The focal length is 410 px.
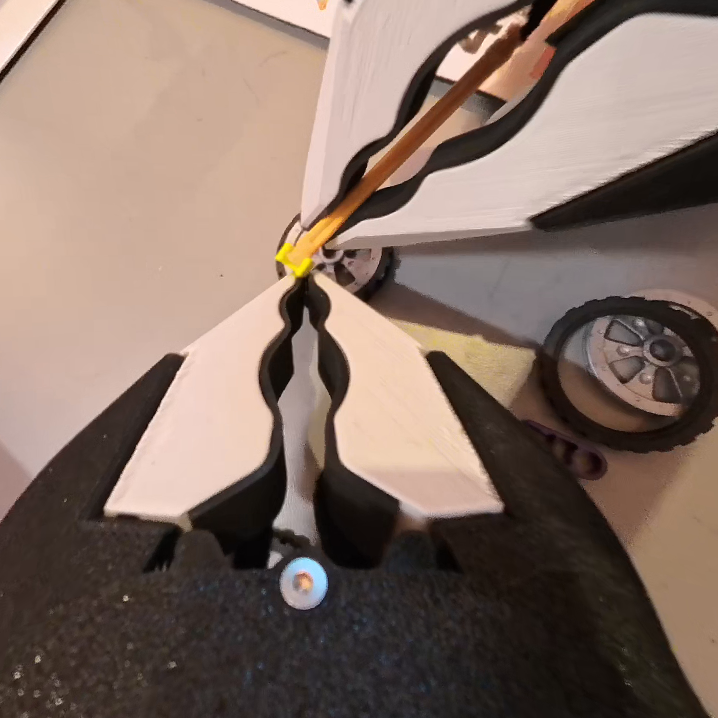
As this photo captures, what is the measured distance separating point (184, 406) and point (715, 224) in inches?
6.77

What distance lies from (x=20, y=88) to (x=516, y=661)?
1.041 ft

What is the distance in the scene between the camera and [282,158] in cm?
17.0

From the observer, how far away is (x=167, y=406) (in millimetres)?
79

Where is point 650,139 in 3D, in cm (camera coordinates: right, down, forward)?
(5.0, -3.9, 7.5)

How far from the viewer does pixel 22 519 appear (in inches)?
2.33

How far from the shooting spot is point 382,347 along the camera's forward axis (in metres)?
0.099

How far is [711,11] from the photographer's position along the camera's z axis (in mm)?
62

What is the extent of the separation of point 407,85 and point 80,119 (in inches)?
7.98

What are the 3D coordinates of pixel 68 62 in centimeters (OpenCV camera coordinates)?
(-16.2, -16.5, 19.6)

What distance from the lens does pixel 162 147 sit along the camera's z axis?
180 mm

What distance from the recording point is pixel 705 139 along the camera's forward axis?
0.073 meters

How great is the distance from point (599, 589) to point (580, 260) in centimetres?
11.7

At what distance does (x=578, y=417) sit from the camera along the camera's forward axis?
13.8cm

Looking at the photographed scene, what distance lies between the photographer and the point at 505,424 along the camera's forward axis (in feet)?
0.273

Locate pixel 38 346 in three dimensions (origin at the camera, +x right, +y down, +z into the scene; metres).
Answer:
(-0.149, -0.006, 0.174)
